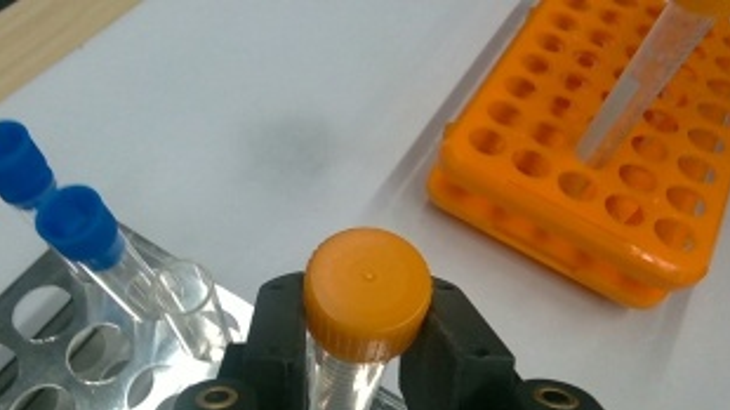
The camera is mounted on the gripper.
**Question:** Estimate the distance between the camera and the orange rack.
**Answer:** 22.0 centimetres.

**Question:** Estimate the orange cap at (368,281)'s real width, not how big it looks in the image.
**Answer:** 2.1 centimetres.

